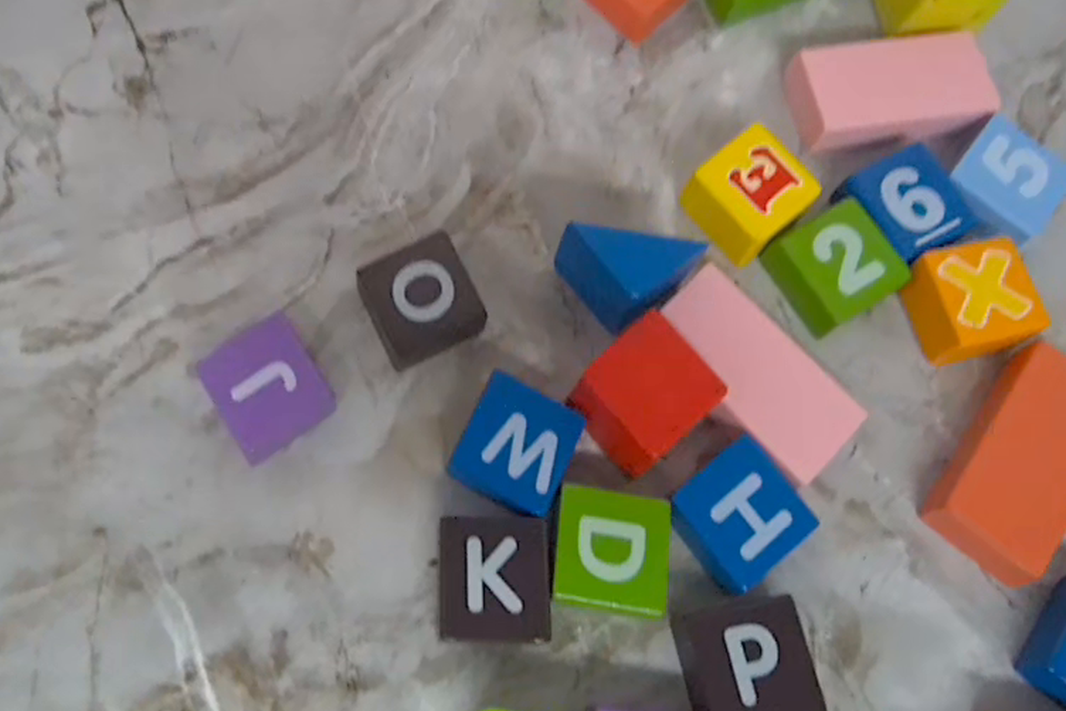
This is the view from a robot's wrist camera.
the purple block located at column 261, row 376 width across ... 29 millimetres.
the purple block located at column 261, row 376 range from camera ... 269 millimetres.
